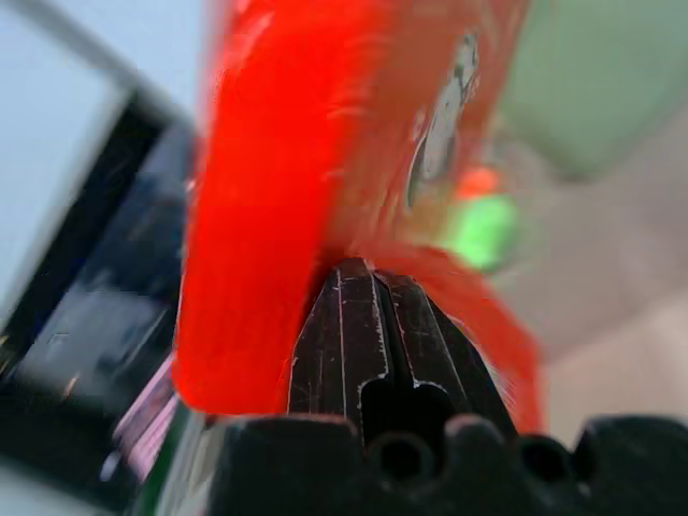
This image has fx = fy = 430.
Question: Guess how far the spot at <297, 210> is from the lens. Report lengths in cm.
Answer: approx. 9.5 cm

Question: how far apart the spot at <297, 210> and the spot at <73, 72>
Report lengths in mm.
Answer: approx. 1095 mm

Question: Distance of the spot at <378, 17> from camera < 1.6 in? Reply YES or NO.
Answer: NO

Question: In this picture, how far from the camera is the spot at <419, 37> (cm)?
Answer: approx. 11.8 cm

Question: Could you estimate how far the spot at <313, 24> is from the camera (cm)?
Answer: approx. 9.4 cm

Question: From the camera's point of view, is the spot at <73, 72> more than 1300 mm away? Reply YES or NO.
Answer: NO

